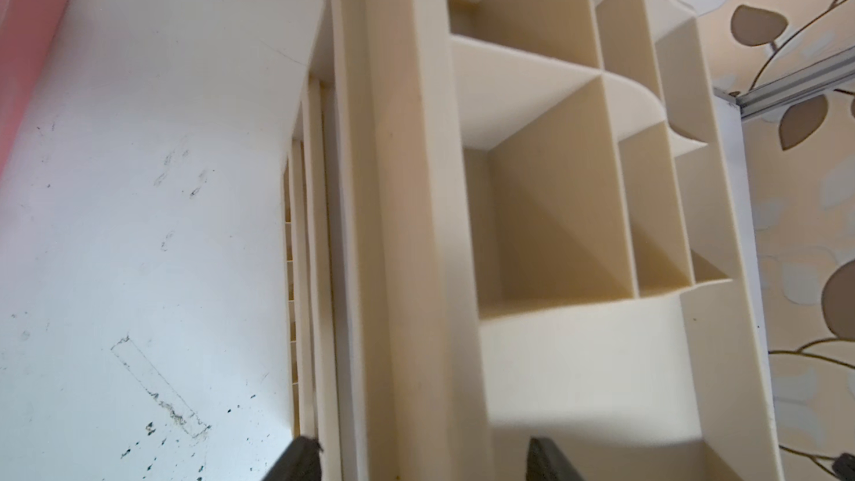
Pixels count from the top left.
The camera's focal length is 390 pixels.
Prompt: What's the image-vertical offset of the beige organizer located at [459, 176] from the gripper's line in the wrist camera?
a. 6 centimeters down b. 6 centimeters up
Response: b

